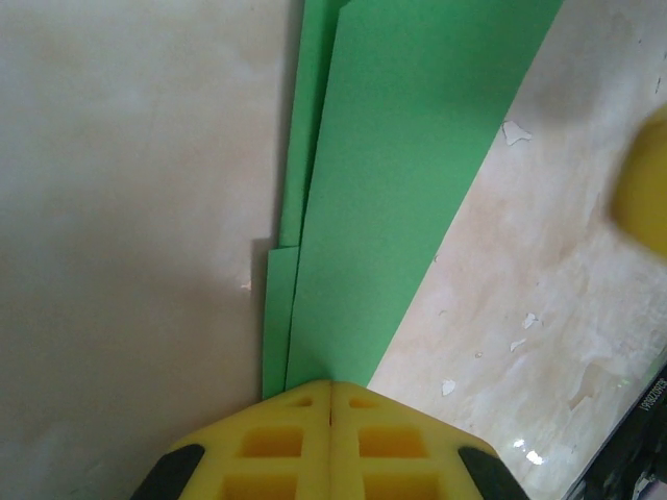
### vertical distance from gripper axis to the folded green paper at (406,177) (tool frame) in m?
0.048 metres up.

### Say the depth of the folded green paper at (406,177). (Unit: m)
0.088 metres.

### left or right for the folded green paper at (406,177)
Right.

